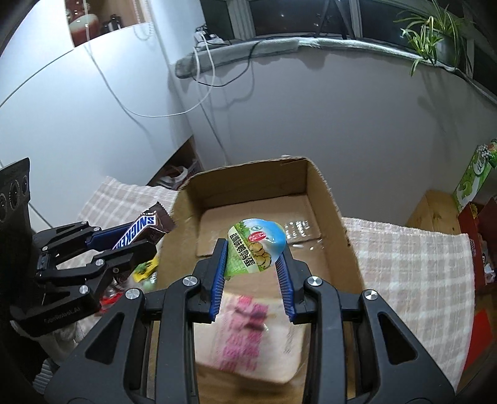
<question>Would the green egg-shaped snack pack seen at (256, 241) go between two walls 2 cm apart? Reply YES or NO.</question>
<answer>NO.</answer>
